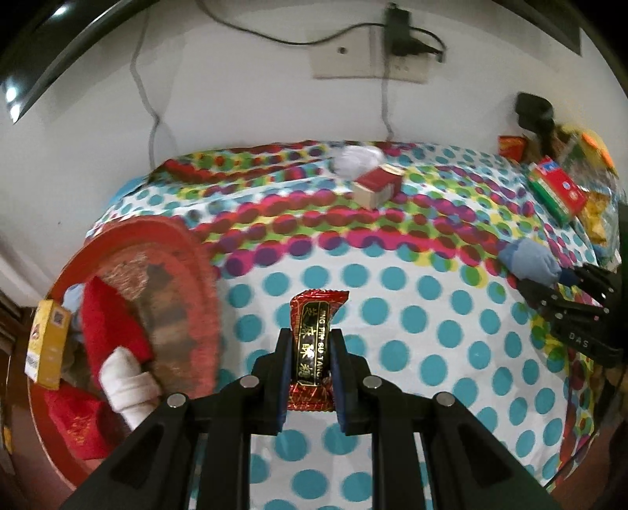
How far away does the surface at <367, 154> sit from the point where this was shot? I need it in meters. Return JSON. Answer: {"result_m": 0.262}
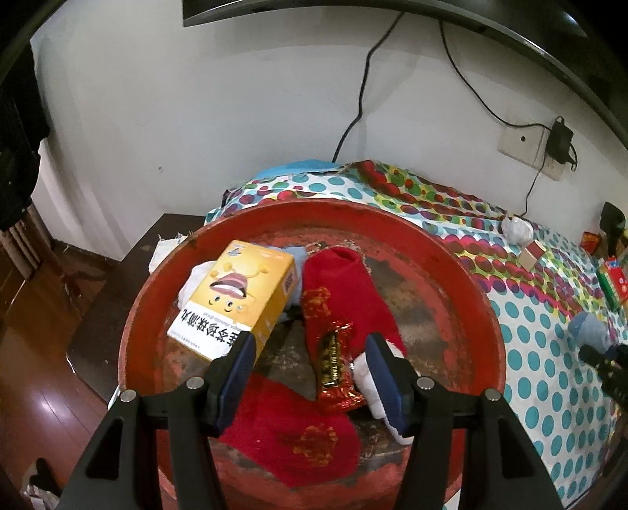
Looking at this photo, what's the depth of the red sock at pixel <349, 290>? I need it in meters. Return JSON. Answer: {"result_m": 0.172}
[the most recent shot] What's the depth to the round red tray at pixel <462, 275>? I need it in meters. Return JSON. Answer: {"result_m": 0.203}
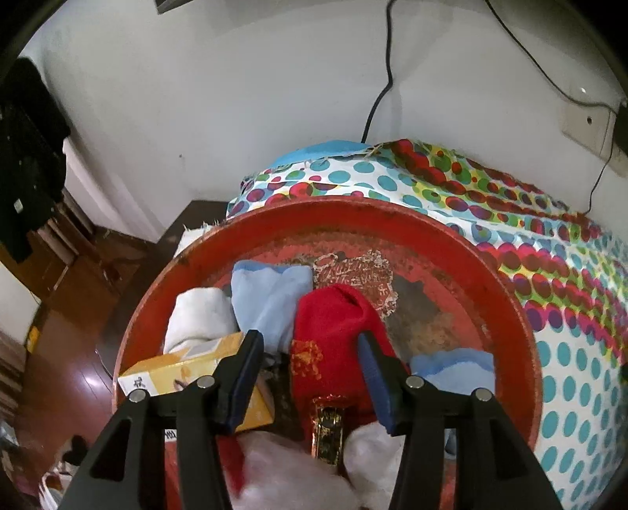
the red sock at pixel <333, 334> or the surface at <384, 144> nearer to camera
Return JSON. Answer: {"result": "red sock at pixel <333, 334>"}
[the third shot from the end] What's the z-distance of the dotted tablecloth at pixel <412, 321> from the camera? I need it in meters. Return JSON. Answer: {"result_m": 0.176}
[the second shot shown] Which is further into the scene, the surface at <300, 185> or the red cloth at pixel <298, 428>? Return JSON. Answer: {"result": "surface at <300, 185>"}
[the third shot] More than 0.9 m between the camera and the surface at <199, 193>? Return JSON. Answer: {"result": false}
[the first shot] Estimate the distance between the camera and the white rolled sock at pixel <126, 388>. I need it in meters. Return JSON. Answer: {"result_m": 0.124}
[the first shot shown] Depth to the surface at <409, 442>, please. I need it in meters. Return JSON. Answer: {"result_m": 0.048}
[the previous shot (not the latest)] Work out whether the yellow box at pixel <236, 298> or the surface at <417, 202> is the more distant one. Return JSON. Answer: {"result": "surface at <417, 202>"}
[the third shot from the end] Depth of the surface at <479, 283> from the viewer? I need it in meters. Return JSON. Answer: {"result_m": 0.186}
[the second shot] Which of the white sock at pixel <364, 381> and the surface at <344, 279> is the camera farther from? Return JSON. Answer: {"result": "surface at <344, 279>"}
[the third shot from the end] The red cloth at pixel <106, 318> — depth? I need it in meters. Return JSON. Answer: {"result_m": 0.153}
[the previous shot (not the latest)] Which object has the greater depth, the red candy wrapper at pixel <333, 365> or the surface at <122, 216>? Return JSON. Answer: {"result": "surface at <122, 216>"}
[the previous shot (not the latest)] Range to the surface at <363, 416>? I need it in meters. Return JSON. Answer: {"result_m": 0.154}
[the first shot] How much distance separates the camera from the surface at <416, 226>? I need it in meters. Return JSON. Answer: {"result_m": 0.232}
